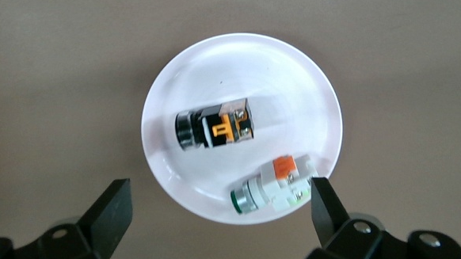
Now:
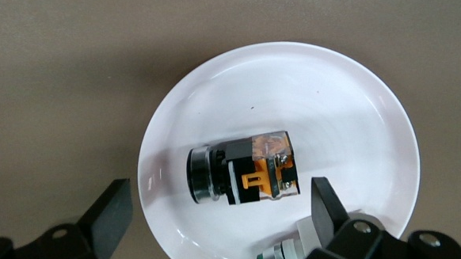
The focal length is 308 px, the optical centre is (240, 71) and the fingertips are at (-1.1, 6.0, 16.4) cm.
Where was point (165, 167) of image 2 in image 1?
[161, 128]
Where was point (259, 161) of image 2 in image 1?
[223, 116]
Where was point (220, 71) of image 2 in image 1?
[197, 56]
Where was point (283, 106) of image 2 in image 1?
[244, 80]
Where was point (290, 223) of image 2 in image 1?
[254, 168]
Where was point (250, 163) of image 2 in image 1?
[217, 118]
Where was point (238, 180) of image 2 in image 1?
[210, 131]
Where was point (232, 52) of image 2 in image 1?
[203, 42]
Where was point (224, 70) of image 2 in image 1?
[200, 55]
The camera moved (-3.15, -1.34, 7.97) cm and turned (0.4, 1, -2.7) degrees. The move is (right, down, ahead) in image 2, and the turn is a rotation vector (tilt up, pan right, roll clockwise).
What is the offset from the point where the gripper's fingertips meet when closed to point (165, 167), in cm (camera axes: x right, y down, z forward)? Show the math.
In image 1: (161, 128)
Lens distortion: small
Without the rotation = (161, 128) rotated by (-0.4, -1, 2.7) degrees = (152, 127)
Parallax in y = 127 - 167 = -40 px
Pixels from centre = 127 - 71 = 56 px
Depth = (focal length · move down - pixels from centre · move ahead) / parallax = (308 · (-1.34) - 56 · 7.97) / (-40) = (-412.72 - 446.32) / (-40) = -859.04 / (-40) = 21.5 cm
Right of the camera = (x - centre x) · depth / focal length = (165 - 240) · 21.5 / 308 = -5.2 cm
Down from the camera = (y - centre y) · depth / focal length = (167 - 71) · 21.5 / 308 = 6.7 cm
Offset = (right, down, depth) - fingertips = (-5.2, 6.7, 21.5) - (-1.1, 6.0, 16.4) = (-4.1, 0.7, 5.1) cm
Between the fingers? no
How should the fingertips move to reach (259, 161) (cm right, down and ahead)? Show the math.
In image 1: (223, 116)
Lens distortion: small
Without the rotation = (223, 116) rotated by (-0.4, -1, 2.7) degrees = (215, 117)
Parallax in x = 215 - 259 = -44 px
Pixels from centre = 215 - 240 = -25 px
Depth = (focal length · move right - pixels from centre · move ahead) / parallax = (308 · (-3.15) - (-25) · 7.97) / (-44) = (-970.2 - (-199.25)) / (-44) = -770.95 / (-44) = 17.5 cm
Right of the camera = (x - centre x) · depth / focal length = (259 - 240) · 17.5 / 308 = 1.1 cm
Down from the camera = (y - centre y) · depth / focal length = (161 - 71) · 17.5 / 308 = 5.1 cm
Offset = (right, down, depth) - fingertips = (1.1, 5.1, 17.5) - (-1.1, 6.0, 16.4) = (2.2, -0.9, 1.1) cm
Between the fingers? maybe
